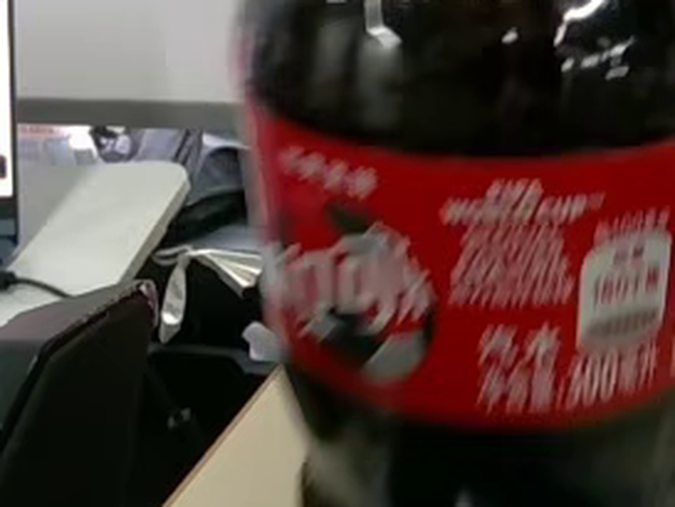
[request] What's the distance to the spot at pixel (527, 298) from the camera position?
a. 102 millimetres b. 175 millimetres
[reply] a
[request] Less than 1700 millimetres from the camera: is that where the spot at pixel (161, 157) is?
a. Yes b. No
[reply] a
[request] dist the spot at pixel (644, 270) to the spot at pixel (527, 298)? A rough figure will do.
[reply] 13 millimetres
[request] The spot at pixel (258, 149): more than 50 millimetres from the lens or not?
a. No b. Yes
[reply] b
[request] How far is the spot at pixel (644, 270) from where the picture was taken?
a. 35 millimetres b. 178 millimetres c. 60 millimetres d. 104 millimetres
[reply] d
